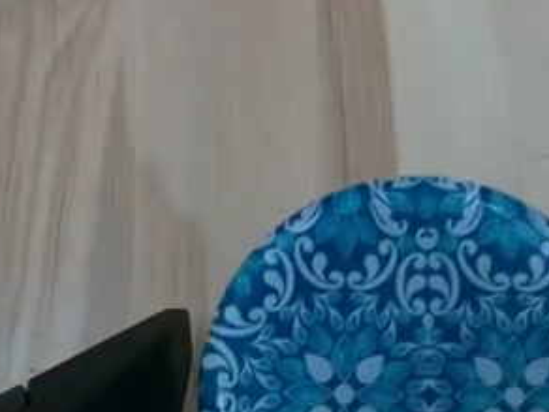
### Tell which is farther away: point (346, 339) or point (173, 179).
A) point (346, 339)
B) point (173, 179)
B

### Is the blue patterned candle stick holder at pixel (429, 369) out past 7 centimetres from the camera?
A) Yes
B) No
A

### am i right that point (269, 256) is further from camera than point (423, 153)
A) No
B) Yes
A

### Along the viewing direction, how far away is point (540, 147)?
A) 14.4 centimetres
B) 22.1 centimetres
A

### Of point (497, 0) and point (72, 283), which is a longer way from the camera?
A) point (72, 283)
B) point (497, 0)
B

